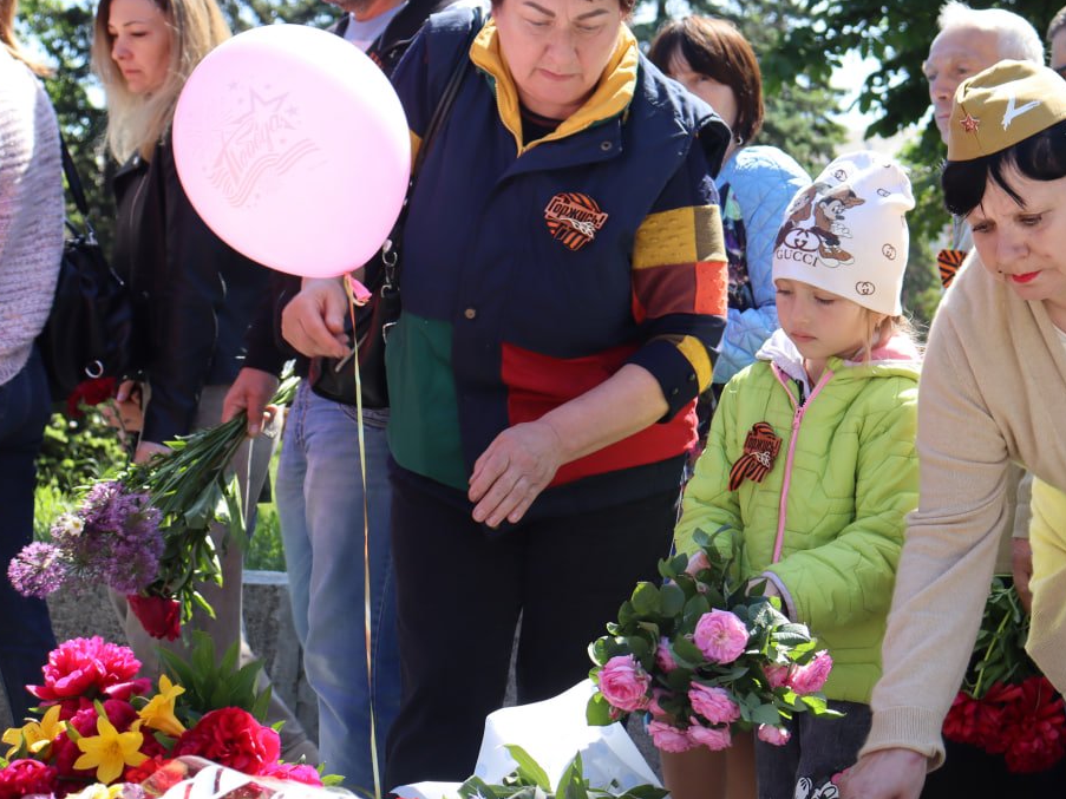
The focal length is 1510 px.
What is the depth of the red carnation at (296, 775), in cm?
203.1
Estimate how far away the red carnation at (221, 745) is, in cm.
203.7
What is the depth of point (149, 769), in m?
1.951
